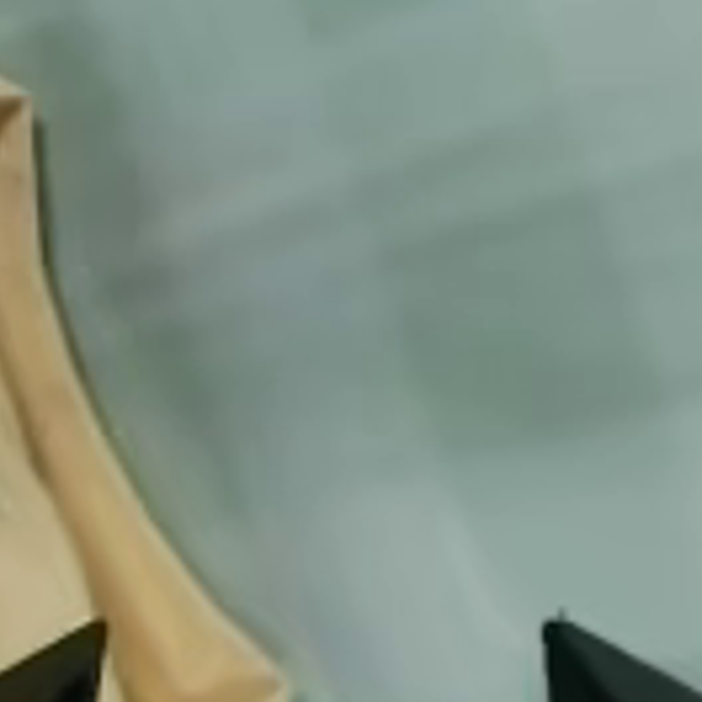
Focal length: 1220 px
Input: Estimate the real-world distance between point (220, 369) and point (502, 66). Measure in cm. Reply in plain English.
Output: As the crow flies, point (220, 369) to point (502, 66) is 7.7 cm.
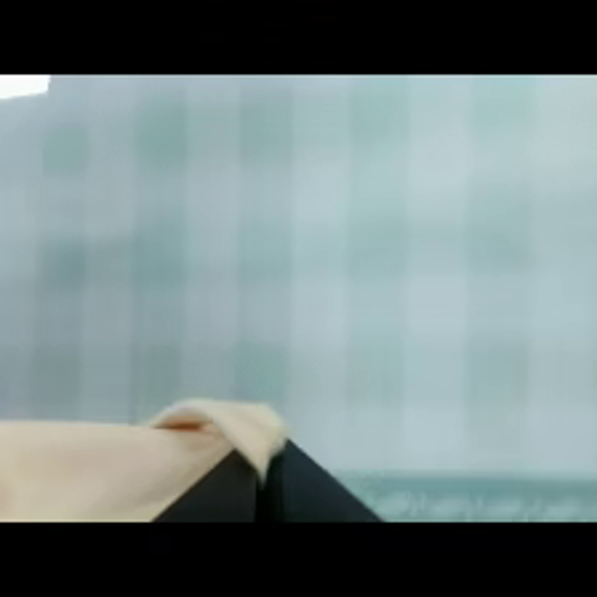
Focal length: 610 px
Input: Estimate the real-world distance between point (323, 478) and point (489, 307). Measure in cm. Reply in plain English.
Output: As the crow flies, point (323, 478) to point (489, 307) is 27.1 cm.
